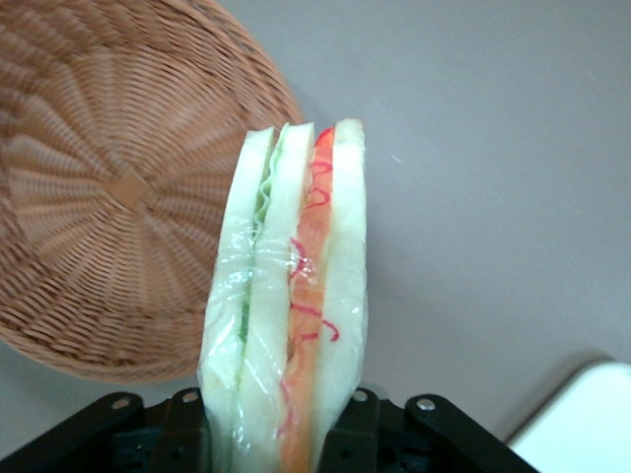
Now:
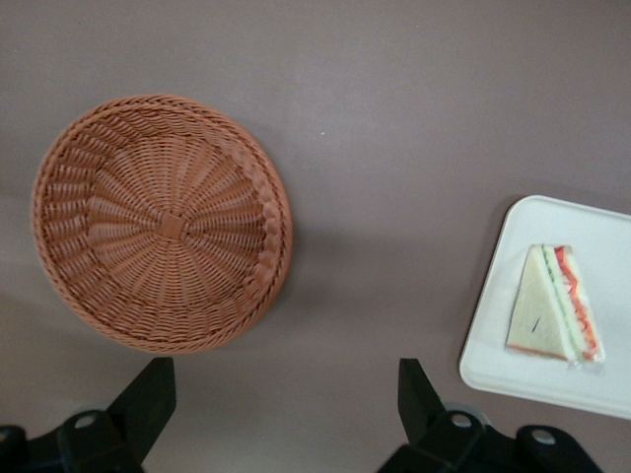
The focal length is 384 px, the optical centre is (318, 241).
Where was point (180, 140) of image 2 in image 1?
[197, 75]
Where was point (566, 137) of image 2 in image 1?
out of view
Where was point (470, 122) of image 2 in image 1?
[595, 236]
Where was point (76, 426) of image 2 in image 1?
on the gripper
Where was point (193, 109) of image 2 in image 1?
[232, 36]
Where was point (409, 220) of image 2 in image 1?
[453, 324]
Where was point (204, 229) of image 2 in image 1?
[174, 212]
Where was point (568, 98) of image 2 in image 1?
out of view
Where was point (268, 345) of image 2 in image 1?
hidden
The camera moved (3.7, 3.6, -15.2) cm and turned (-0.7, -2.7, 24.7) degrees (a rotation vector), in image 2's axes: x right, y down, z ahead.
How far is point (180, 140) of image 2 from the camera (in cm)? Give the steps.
Match in image 1: (197, 75)
Lens distortion: small
Corrected for the turn = (197, 75) rotated by (0.7, 2.7, -24.7) degrees = (157, 134)
Disparity in x = 157 - 180 = -23 px
Pixels from centre = 157 - 318 = -161 px
Depth = (focal length * move right - pixels from centre * move ahead) / disparity = (384 * 3.7 - (-161) * (-15.2)) / (-23) = (1420.8 - 2447.2) / (-23) = -1026.4 / (-23) = 44.6 cm
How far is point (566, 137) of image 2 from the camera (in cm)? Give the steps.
Match in image 1: out of view, so can't triangulate
Estimated depth ≈ 45.3 cm
